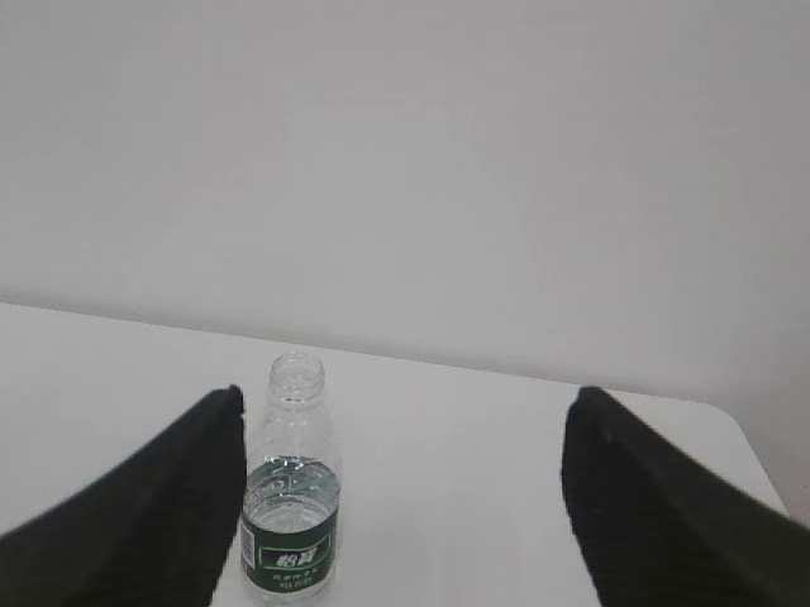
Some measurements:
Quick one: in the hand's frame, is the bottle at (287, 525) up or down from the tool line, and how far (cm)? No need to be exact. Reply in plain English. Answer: The up/down move of the end effector in its own frame that lines it up with the bottle at (287, 525) is 20 cm down.
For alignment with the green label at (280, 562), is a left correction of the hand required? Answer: Yes.
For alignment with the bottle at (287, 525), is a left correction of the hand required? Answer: Yes.
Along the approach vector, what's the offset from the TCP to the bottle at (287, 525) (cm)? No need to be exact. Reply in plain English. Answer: The axial distance from the jaws to the bottle at (287, 525) is 17 cm.
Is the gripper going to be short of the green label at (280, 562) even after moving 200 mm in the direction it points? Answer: No.
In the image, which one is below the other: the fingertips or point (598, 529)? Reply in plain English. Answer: Point (598, 529) appears below the fingertips in the image.
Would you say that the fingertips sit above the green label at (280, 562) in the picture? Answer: Yes.
